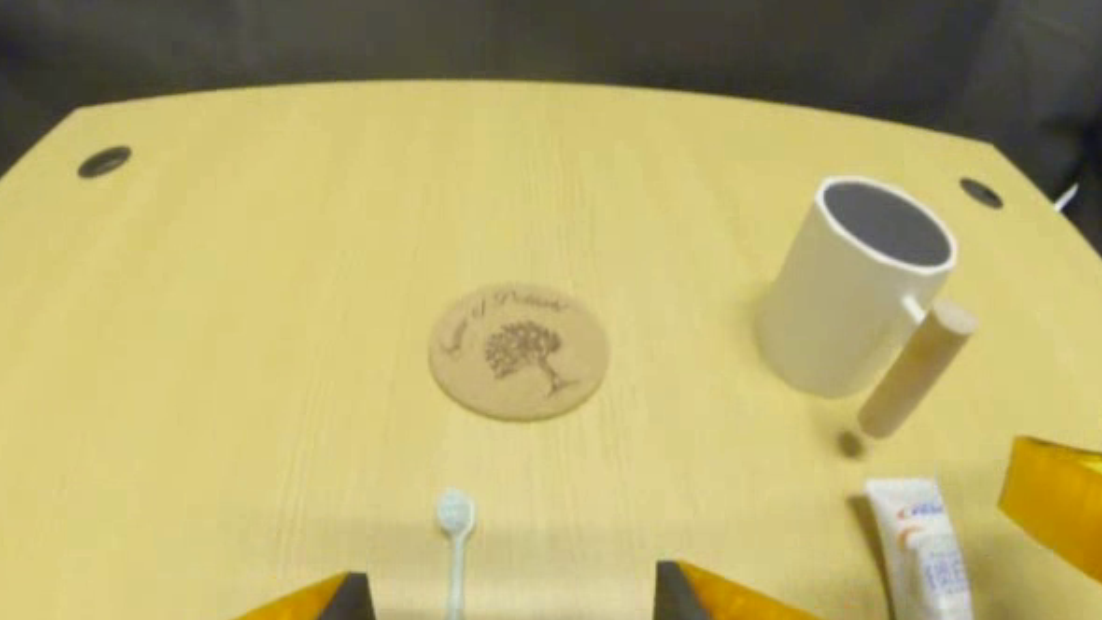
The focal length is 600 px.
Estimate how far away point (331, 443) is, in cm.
28.3
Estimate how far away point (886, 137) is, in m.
0.611
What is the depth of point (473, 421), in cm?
30.2
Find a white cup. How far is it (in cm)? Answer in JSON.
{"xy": [867, 264], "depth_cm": 25.8}
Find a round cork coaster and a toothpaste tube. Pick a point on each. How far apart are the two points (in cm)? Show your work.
Round cork coaster: pixel (520, 338), depth ~ 34.5 cm
Toothpaste tube: pixel (910, 507), depth ~ 23.5 cm
Difference in the image plane ~ 21.4 cm
Depth difference = 34.5 - 23.5 = 11.0 cm
Total distance = sqrt(difference in the image plane**2 + depth difference**2) = sqrt(21.4**2 + 11.0**2) = 24.1 cm
